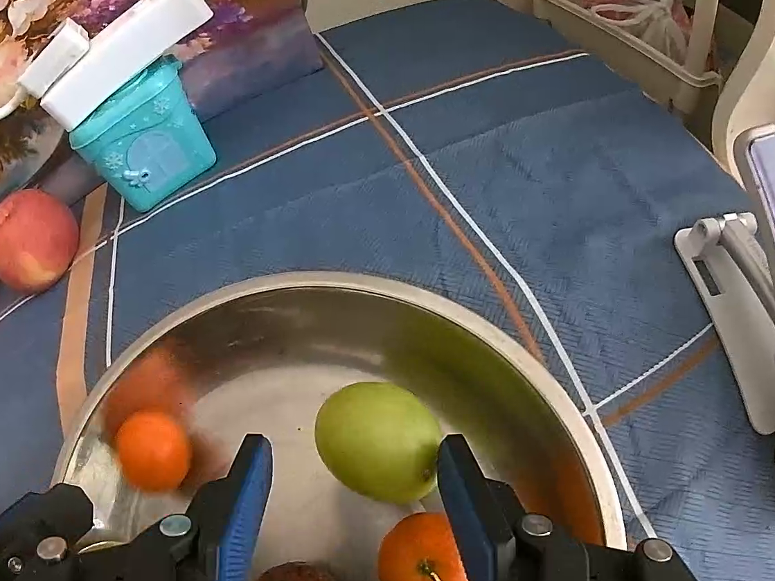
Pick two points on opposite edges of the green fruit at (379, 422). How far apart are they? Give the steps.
Actual size ≈ 3.6 cm
Edges: (369, 497), (385, 382)
Size in pixels = √((385 - 369)² + (497 - 382)²) = 116 px
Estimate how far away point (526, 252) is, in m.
0.181
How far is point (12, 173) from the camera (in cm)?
26.0
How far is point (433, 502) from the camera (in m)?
0.148
